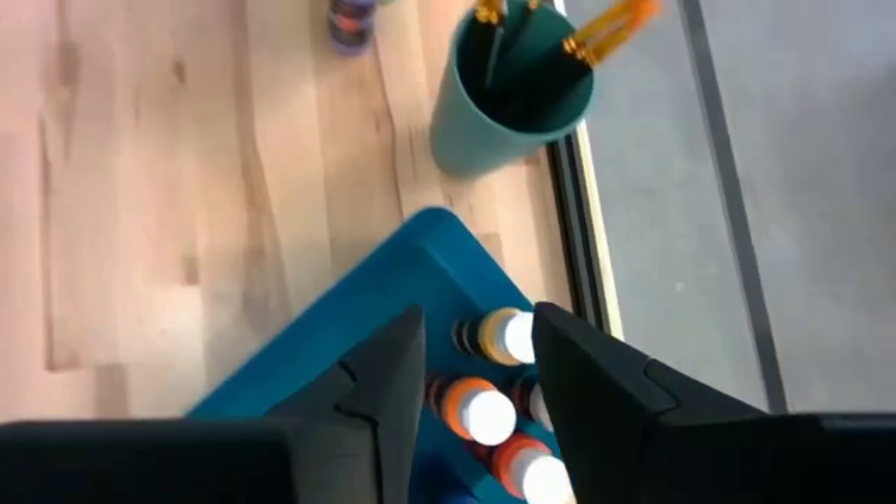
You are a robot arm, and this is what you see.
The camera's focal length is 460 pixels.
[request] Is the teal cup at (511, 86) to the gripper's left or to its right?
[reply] I'd say right.
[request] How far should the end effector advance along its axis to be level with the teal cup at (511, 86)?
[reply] That'd be 8.7 in.
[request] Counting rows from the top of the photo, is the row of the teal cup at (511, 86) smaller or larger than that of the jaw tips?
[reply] The row number is smaller for the teal cup at (511, 86).
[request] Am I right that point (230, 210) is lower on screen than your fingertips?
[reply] No.
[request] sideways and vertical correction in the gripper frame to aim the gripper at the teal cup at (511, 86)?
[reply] Go 1.3 in to the right and 2.0 in up.
